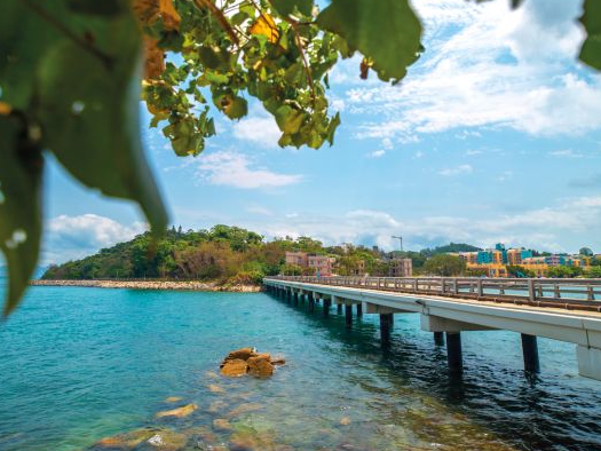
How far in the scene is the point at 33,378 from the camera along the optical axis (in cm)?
1910

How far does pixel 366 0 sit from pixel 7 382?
22944 millimetres

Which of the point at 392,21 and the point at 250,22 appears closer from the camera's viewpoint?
the point at 392,21

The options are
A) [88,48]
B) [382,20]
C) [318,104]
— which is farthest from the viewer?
[318,104]

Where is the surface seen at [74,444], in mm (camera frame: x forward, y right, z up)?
(10883, -5626, -5424)

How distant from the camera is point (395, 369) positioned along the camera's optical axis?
1684 cm

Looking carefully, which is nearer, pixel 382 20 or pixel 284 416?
pixel 382 20

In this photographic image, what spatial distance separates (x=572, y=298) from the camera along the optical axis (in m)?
11.8

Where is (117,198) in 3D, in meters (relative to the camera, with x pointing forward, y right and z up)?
(0.32, -0.14, 0.02)

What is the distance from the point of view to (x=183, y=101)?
2.27 metres

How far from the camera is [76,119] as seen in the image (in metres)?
0.30

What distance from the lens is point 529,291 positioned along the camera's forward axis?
12.4 meters

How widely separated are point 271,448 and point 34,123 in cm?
1073

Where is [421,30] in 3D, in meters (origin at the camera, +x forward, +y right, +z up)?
(0.50, 0.15, 0.24)

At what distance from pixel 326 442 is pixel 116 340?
22.7 meters

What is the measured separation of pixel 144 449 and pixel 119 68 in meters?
11.8

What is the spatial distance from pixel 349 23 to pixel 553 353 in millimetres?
24686

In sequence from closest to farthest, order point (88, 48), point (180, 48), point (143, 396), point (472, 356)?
1. point (88, 48)
2. point (180, 48)
3. point (143, 396)
4. point (472, 356)

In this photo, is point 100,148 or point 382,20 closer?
point 100,148

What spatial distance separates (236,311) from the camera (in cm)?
4315

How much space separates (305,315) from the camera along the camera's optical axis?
39.6m

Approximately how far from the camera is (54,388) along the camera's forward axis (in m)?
17.1

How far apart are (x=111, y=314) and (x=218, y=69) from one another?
49861 millimetres
